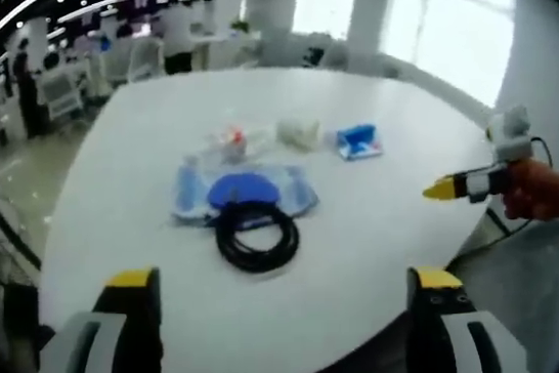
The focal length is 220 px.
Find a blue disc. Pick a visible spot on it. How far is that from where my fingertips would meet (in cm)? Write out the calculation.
Where the fingertips would meet: pixel (276, 265), depth ≈ 12.4 cm
Blue disc: pixel (242, 190), depth ≈ 33.5 cm
Forward = object depth − fingertip depth = 33.5 − 12.4 = 21.1 cm
Right of the fingertips ≈ -5.8 cm
Down from the fingertips ≈ -3.7 cm
Straight-line distance = √(forward² + right² + down²) = √(21.1² + (-5.8)² + (-3.7)²) = 22.2 cm
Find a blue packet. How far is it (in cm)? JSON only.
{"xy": [358, 141], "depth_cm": 49.9}
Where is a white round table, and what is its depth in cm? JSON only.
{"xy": [375, 238], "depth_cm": 30.6}
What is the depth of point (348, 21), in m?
2.59
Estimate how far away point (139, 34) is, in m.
2.00
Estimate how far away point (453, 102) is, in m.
1.67
